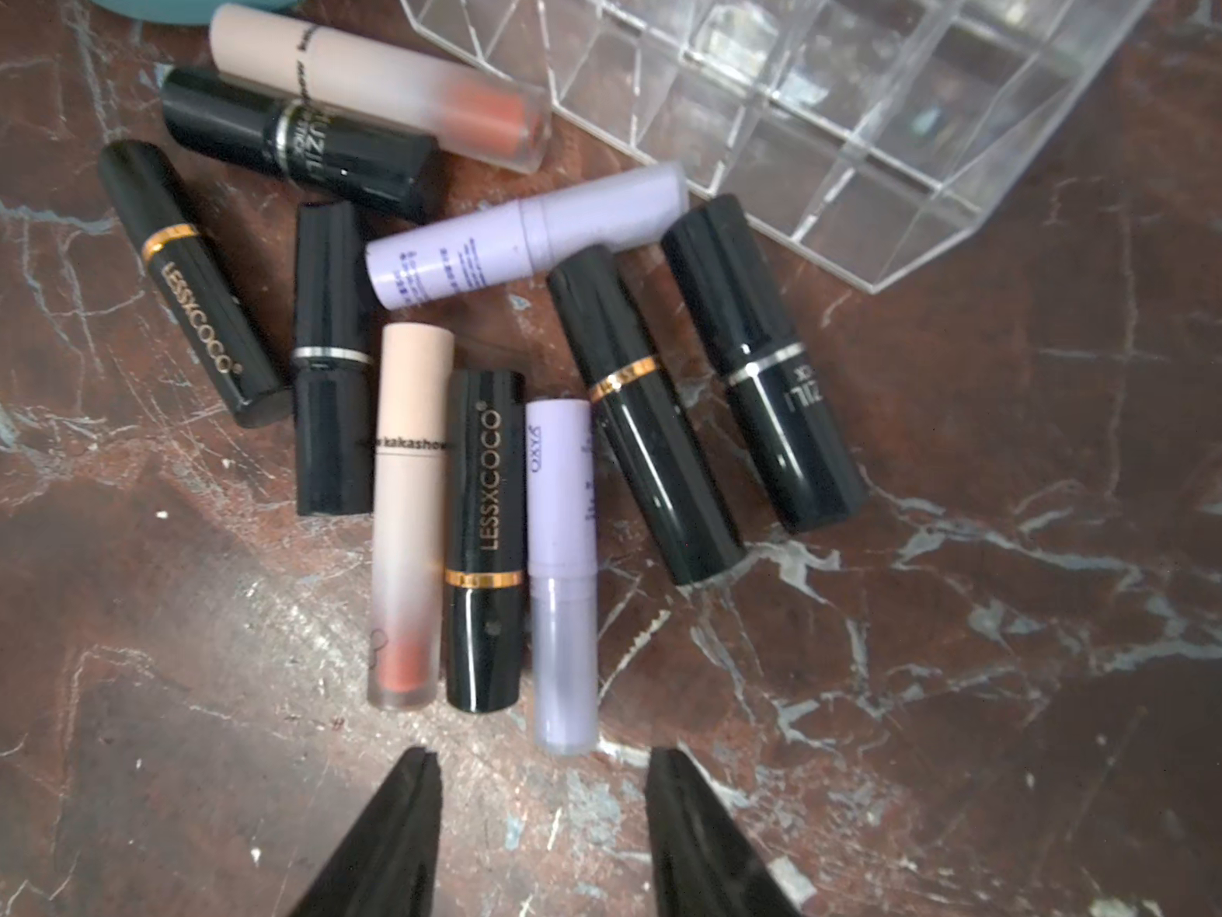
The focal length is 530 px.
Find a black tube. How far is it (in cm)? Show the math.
Position in the image: (485, 541)
Edges: (447, 540), (525, 542)
Apparent size = sqrt((525 - 447)**2 + (542 - 540)**2) = 78 px
Actual size ~ 2.0 cm
Depth = focal length * actual size / apparent size = 530 * 2.0 / 78 = 13.6 cm
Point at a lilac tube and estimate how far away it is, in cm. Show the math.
Position in the image: (562, 581)
Edges: (529, 578), (597, 575)
Apparent size = sqrt((597 - 529)**2 + (578 - 575)**2) = 68 px
Actual size ~ 1.7 cm
Depth = focal length * actual size / apparent size = 530 * 1.7 / 68 = 13.2 cm
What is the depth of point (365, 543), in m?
0.152
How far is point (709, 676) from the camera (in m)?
0.139
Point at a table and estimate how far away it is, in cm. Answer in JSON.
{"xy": [1022, 566], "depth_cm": 13.0}
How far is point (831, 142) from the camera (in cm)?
13.0
